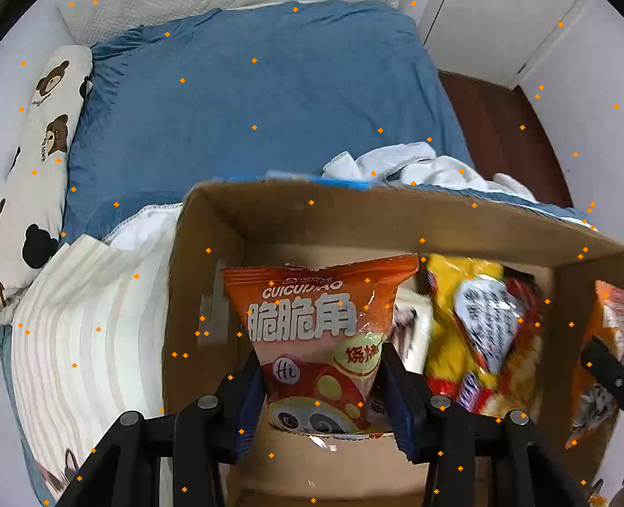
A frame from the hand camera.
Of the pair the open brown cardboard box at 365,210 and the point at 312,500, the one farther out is the point at 312,500.
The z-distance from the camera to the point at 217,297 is 16.7 cm.
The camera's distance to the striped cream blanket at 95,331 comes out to 18.9 cm.
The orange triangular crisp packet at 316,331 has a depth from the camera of 9.1 cm.
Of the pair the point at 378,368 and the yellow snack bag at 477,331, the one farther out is the yellow snack bag at 477,331.
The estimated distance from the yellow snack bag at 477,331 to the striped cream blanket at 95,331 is 32.5 cm.
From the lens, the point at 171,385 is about 11.3 cm away.
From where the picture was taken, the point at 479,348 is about 16.6 cm away.
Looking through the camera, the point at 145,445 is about 5.6 cm away.
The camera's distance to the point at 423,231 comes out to 16.2 cm.
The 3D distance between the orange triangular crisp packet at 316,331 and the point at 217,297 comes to 9.8 cm.
